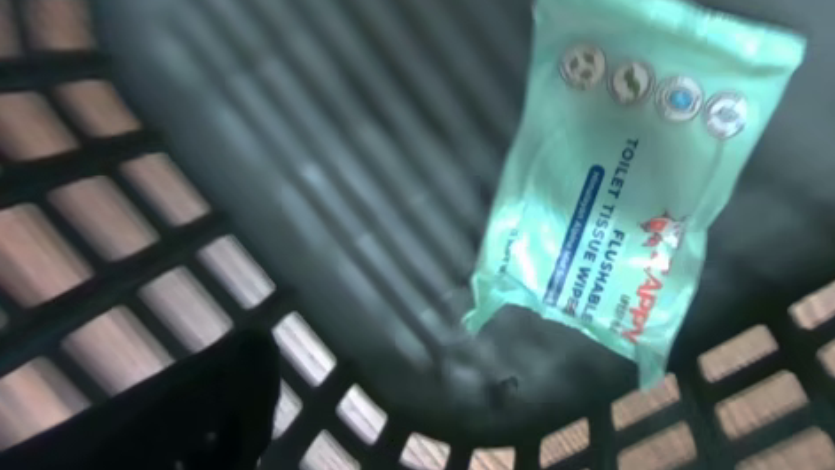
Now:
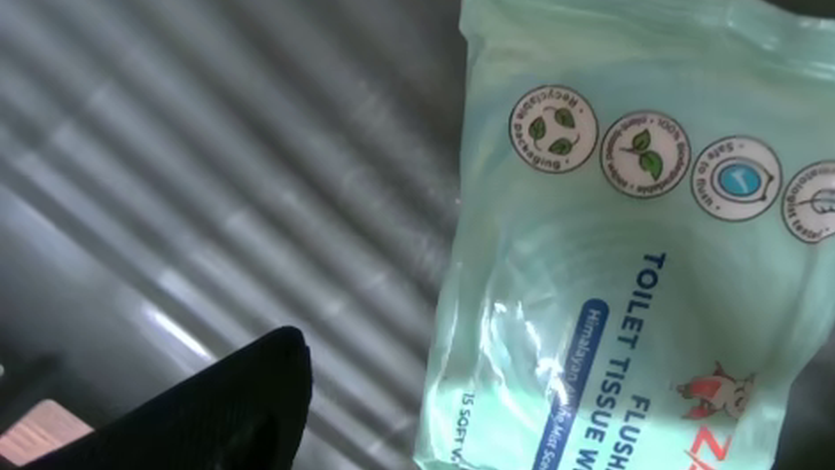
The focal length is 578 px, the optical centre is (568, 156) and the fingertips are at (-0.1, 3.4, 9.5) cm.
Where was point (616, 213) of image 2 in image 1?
[612, 114]
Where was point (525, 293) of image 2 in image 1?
[557, 160]
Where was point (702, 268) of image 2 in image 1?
[658, 149]
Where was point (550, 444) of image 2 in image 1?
[561, 264]
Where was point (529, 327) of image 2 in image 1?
[557, 181]
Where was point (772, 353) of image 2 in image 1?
[696, 205]
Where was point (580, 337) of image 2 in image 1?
[586, 189]
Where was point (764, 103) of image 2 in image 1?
[696, 60]
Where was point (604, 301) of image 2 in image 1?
[602, 167]
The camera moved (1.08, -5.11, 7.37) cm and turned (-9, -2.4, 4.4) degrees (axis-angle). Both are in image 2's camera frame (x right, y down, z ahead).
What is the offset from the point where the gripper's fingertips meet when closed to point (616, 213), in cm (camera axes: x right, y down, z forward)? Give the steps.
Match in image 1: (612, 114)
Lens distortion: small
With the camera's turn undone = (612, 114) rotated by (9, 2.4, -4.4) degrees = (631, 16)
Disparity in y = 16 - 213 = -197 px
Pixels from centre = 16 - 156 = -140 px
Depth = (focal length · move down - pixels from centre · move ahead) / disparity = (578 · (-5.11) - (-140) · 7.37) / (-197) = (-2953.58 - (-1031.8)) / (-197) = -1921.78 / (-197) = 9.8 cm
Right of the camera = (x - centre x) · depth / focal length = (616 - 568) · 9.8 / 578 = 0.8 cm
Down from the camera = (y - centre y) · depth / focal length = (213 - 156) · 9.8 / 578 = 1.0 cm
From the fingertips = (right, down, depth) - fingertips = (0.8, 1.0, 9.8) - (-0.1, 3.4, 9.5) = (0.9, -2.4, 0.3) cm
Between the fingers? no
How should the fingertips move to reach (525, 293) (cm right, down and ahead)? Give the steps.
Match in image 1: (557, 160)
Lens distortion: small
With the camera's turn undone = (557, 160) rotated by (9, 2.4, -4.4) degrees = (578, 69)
Disparity in y = 69 - 293 = -224 px
Pixels from centre = 69 - 156 = -87 px
Depth = (focal length · move down - pixels from centre · move ahead) / disparity = (578 · (-5.11) - (-87) · 7.37) / (-224) = (-2953.58 - (-641.19)) / (-224) = -2312.39 / (-224) = 10.3 cm
Right of the camera = (x - centre x) · depth / focal length = (525 - 568) · 10.3 / 578 = -0.8 cm
Down from the camera = (y - centre y) · depth / focal length = (293 - 156) · 10.3 / 578 = 2.4 cm
From the fingertips = (right, down, depth) - fingertips = (-0.8, 2.4, 10.3) - (-0.1, 3.4, 9.5) = (-0.7, -1.0, 0.8) cm
Between the fingers? maybe
